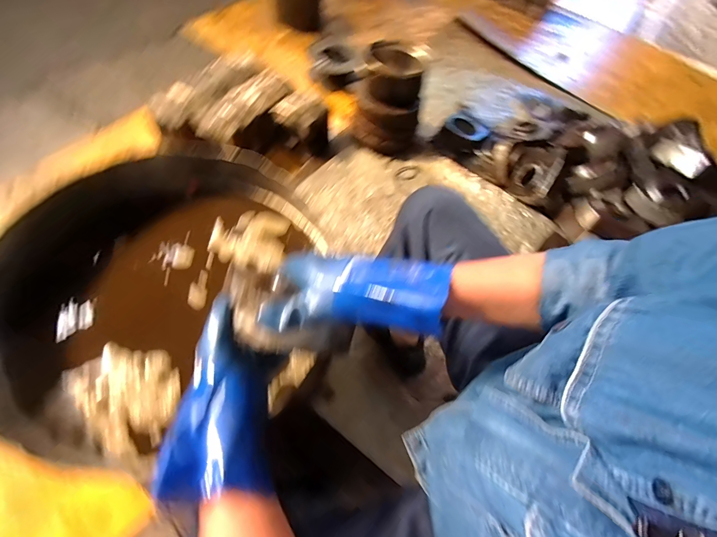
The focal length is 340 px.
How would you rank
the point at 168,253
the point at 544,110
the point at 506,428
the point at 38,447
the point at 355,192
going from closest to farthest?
the point at 506,428 → the point at 38,447 → the point at 168,253 → the point at 355,192 → the point at 544,110

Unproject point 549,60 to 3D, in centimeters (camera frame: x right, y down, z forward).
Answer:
(99.5, -108.6, 177.7)

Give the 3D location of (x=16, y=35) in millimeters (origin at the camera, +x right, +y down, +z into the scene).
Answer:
(-1679, -1144, 1670)

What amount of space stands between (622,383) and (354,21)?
81.93 inches

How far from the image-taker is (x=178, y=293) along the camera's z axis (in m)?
0.660

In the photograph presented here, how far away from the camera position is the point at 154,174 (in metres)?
0.689

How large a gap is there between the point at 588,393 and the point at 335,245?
2.957 feet

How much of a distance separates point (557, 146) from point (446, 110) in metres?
0.507

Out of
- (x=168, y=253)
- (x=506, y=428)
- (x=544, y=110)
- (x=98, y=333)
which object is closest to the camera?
(x=506, y=428)

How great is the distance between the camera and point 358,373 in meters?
0.891

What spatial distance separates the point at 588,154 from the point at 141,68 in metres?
2.517

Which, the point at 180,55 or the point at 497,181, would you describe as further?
the point at 180,55

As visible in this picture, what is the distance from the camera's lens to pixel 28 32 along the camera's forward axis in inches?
66.92

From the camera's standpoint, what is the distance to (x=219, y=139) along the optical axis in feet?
3.600

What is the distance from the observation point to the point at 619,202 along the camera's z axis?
109.4 cm

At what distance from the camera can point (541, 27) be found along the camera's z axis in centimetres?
204.5

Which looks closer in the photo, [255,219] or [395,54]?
[255,219]

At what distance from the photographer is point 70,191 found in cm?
60.8

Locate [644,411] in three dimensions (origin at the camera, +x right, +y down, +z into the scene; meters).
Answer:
(0.165, 0.082, 0.196)

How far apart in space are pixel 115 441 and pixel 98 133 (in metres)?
1.146

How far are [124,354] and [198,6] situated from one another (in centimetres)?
240.1

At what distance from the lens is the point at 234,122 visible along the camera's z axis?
111.4 cm

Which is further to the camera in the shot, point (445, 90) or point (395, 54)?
point (445, 90)
